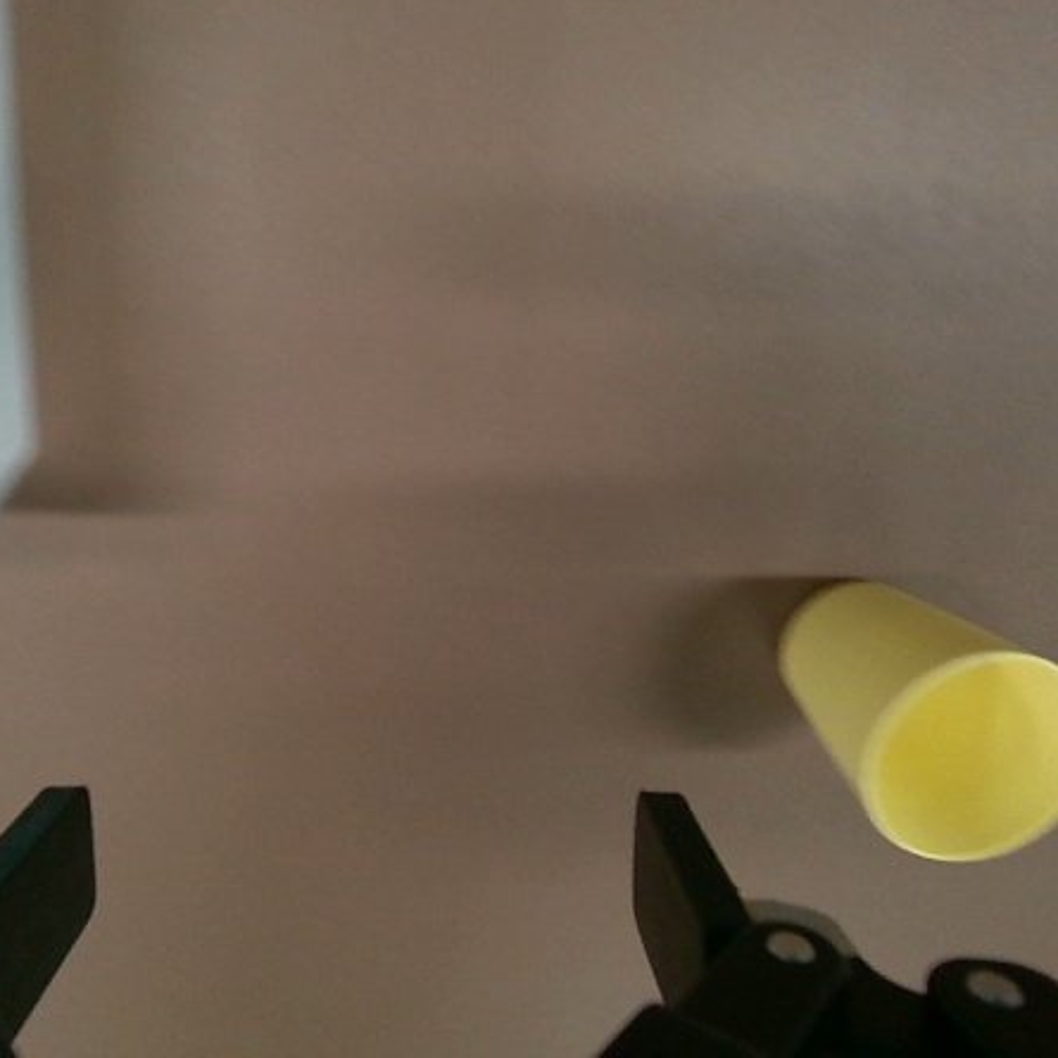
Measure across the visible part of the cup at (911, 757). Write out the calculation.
True size ≈ 7.3 cm
Edges: (878, 828), (975, 626)
Size in the image = √((975 − 878)² + (828 − 626)²) = 224 px
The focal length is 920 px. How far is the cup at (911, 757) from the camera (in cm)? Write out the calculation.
Distance from the camera = focal length × true size / size in the image = 920 × 7.3 / 224 = 30.0 cm
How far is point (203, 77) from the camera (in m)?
0.28
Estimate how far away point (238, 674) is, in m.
0.35
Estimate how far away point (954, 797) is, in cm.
31.9
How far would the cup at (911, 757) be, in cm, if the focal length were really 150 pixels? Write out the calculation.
Distance from the camera = focal length × true size / size in the image = 150 × 7.3 / 224 = 4.9 cm
